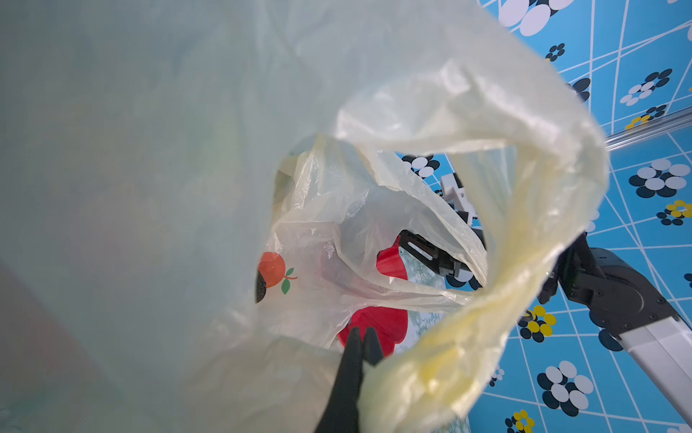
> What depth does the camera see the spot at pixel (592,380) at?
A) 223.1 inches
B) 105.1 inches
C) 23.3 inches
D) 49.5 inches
C)
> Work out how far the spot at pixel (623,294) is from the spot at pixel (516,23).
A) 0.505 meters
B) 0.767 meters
A)
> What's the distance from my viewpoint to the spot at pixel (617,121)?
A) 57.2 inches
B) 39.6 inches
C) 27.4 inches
C)
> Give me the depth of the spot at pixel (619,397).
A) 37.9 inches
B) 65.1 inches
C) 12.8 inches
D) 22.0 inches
D)
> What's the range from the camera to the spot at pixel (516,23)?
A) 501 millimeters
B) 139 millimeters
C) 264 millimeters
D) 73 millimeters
A)
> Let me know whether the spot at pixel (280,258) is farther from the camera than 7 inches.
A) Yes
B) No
A)
